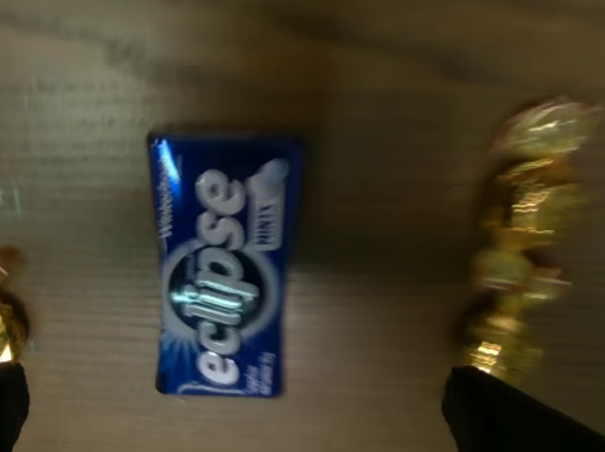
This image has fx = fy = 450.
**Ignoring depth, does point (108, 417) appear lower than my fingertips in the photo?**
yes

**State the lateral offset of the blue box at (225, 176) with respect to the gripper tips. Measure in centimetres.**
left: 0.4

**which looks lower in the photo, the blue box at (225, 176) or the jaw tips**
the jaw tips

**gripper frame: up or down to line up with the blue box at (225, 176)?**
up

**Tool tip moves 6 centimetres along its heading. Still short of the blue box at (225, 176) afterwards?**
no

